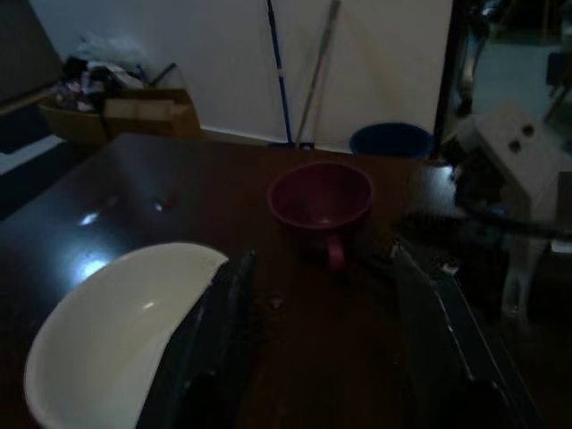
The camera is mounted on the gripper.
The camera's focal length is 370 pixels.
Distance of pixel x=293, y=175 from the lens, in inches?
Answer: 15.2 in
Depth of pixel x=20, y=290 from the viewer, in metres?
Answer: 0.382 m
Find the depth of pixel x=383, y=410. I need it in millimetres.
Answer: 241 mm
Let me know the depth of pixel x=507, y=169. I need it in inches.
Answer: 8.1 in
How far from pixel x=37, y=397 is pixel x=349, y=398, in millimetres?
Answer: 205 mm
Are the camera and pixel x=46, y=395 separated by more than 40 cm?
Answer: No
